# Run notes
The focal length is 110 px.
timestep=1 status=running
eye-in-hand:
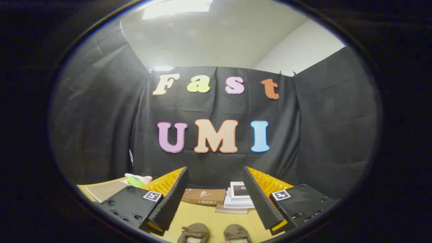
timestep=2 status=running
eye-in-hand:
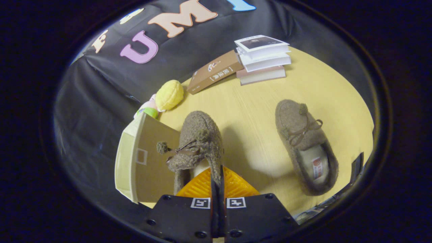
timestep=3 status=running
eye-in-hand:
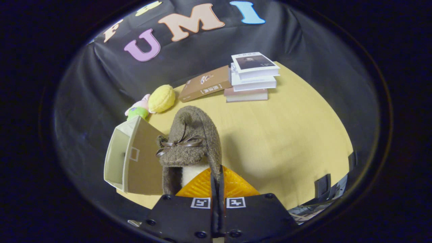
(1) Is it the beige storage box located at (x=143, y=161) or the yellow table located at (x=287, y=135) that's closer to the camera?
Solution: beige storage box
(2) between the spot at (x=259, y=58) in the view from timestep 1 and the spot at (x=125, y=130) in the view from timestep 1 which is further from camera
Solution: spot at (x=259, y=58) in the view from timestep 1
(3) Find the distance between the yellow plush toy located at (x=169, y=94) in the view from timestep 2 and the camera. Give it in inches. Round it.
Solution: 17
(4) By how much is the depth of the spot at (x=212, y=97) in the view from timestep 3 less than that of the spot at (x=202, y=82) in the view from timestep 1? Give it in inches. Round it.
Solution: 23
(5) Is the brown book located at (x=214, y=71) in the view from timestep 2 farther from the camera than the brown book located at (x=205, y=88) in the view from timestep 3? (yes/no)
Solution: No.
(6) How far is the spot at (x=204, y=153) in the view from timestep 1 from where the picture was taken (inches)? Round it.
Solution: 36
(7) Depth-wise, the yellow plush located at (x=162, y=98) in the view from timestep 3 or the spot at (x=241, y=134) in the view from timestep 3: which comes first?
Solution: spot at (x=241, y=134) in the view from timestep 3
